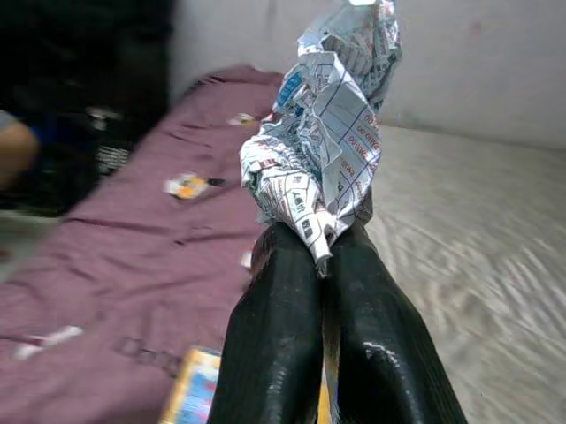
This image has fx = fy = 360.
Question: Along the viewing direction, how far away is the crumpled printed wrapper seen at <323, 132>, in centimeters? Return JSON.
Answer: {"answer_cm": 9.1}

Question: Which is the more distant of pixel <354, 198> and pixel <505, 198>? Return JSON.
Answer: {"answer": "pixel <505, 198>"}

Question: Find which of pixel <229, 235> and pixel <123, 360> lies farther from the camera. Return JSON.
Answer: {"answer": "pixel <229, 235>"}

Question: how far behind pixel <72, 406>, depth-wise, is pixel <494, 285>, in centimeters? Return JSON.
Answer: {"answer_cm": 31.6}

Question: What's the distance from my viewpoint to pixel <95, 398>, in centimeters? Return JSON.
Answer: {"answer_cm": 37.1}

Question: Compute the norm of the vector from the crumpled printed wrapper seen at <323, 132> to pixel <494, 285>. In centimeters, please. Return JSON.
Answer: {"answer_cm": 72.2}

